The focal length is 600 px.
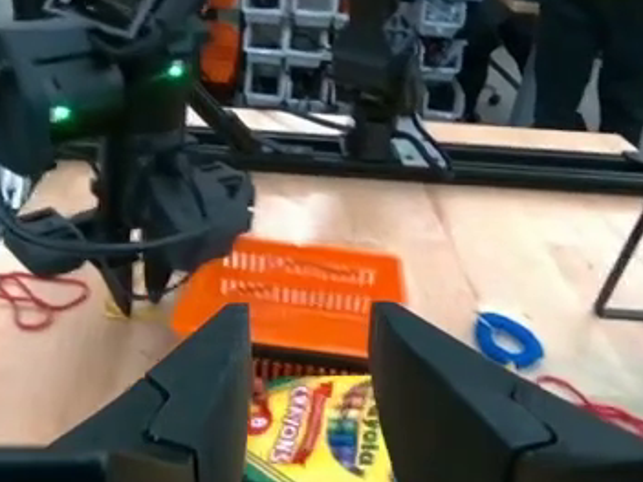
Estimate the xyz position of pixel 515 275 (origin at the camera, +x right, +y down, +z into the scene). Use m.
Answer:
(0.174, 0.031, 0.565)

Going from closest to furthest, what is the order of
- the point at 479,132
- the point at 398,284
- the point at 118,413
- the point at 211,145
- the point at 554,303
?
1. the point at 118,413
2. the point at 398,284
3. the point at 554,303
4. the point at 211,145
5. the point at 479,132

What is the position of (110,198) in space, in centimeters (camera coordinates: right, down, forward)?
(-13.6, -2.7, 36.7)

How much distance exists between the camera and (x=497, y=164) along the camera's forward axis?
72.8cm

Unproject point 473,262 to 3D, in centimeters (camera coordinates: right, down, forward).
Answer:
(13.9, 2.0, 57.4)

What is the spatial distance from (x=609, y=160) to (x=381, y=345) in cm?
75.9

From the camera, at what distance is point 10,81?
0.276 meters

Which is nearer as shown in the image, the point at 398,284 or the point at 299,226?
the point at 398,284

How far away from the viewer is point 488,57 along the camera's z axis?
7.613ft

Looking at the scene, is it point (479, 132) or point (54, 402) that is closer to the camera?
point (54, 402)

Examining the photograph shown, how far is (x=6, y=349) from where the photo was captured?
0.401 m

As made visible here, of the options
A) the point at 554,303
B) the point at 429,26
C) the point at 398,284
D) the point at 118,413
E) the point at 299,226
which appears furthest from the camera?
the point at 429,26

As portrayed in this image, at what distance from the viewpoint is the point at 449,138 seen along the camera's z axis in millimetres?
800

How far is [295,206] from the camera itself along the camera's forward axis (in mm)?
621

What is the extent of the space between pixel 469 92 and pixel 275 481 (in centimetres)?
228.3

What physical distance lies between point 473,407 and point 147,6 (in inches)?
11.91

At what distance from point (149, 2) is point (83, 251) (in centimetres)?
15.0

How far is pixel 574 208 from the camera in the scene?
2.266ft

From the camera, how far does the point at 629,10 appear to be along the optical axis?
1.607 metres

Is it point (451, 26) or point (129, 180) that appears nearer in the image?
point (129, 180)

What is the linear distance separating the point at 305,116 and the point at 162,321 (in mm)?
418

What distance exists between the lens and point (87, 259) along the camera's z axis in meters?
0.354

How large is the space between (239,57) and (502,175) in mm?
1849
